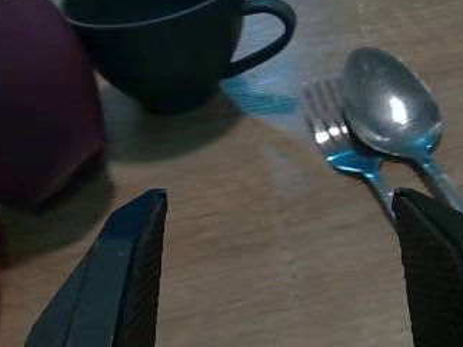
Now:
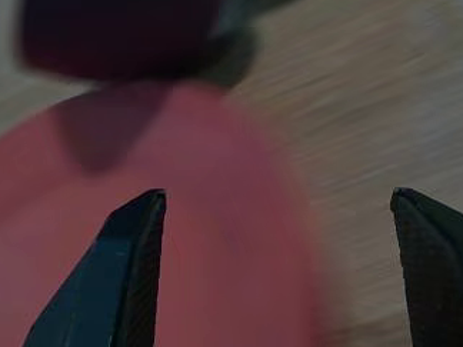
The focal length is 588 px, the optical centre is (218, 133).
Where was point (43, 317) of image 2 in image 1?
on the gripper
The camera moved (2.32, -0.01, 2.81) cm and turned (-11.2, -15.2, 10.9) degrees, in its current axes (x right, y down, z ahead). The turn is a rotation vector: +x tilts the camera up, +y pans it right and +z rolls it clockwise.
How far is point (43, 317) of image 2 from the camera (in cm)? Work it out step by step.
Match in image 1: it moves with the camera, so can't triangulate
Estimated depth ~ 7.4 cm
